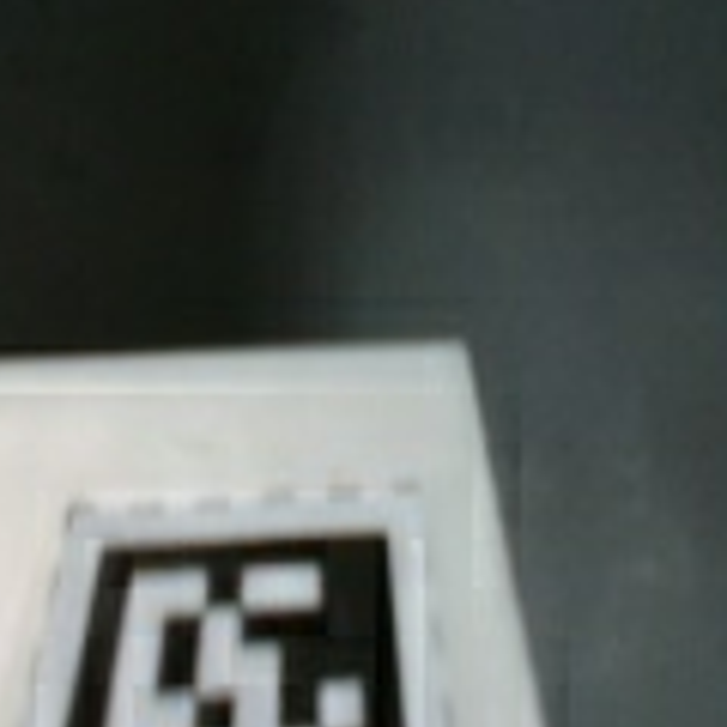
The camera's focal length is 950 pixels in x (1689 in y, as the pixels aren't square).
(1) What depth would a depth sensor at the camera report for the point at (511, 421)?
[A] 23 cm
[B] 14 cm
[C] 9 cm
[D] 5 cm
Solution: B
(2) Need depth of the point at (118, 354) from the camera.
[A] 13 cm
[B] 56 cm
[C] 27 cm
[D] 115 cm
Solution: A
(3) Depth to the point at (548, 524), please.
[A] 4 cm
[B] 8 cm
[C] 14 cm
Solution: C
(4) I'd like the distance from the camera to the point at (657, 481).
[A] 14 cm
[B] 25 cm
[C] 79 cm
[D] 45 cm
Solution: A
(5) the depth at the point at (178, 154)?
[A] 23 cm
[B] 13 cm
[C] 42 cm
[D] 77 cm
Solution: B
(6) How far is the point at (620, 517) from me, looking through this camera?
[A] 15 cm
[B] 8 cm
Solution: A
